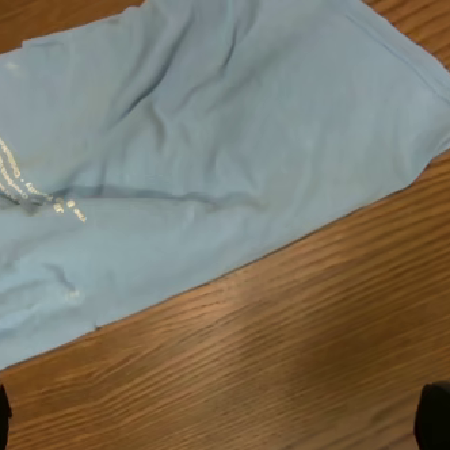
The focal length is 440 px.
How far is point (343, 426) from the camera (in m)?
0.279
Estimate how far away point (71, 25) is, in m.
0.328
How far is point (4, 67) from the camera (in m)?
0.335
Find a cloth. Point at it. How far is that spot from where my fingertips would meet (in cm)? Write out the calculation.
Where the fingertips would meet: at (210, 403), depth ≈ 9.5 cm
Cloth: at (21, 194), depth ≈ 32.6 cm
Forward = object depth - fingertip depth = 32.6 - 9.5 = 23.1 cm
Right of the fingertips ≈ -14.2 cm
Down from the fingertips ≈ -7.0 cm
Distance = sqrt(forward^2 + right^2 + down^2) = sqrt(23.1^2 + (-14.2)^2 + (-7.0)^2) = 28.0 cm
